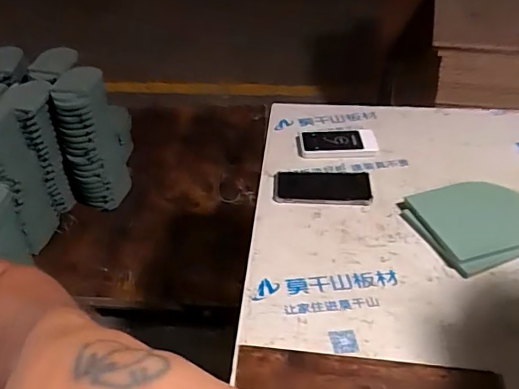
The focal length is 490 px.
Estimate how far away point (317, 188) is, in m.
0.897
